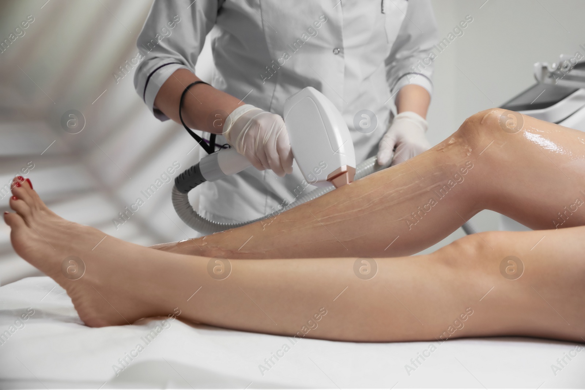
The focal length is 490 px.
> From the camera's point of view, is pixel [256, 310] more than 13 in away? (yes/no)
yes
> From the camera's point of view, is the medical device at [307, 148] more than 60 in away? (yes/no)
no
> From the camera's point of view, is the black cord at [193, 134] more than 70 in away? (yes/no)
no
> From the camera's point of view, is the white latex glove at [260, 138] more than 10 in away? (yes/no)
yes
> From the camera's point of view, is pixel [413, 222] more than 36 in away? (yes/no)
no
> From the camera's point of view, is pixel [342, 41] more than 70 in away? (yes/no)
no
